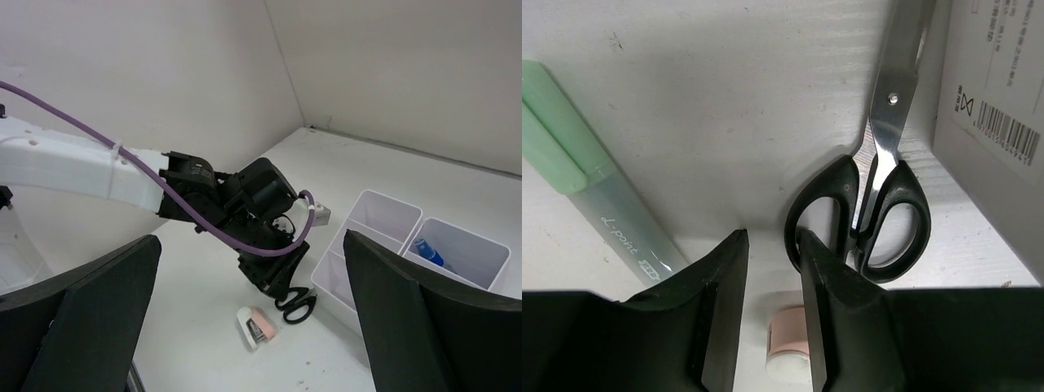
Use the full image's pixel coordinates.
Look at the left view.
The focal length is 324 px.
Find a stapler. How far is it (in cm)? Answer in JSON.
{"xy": [257, 329], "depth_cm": 49.0}
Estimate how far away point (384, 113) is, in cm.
76.4
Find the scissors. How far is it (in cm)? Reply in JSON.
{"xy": [297, 303], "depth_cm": 51.5}
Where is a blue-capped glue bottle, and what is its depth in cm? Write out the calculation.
Position in the image: (428, 251)
Endpoints: (415, 240), (441, 265)
Size in pixels = √((441 - 415)² + (265 - 240)²) = 36 px
True size ≈ 4.2 cm
Depth = focal length × true size / size in pixels = 324 × 4.2 / 36 = 37.8 cm
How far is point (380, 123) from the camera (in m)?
0.790
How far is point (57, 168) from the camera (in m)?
0.322
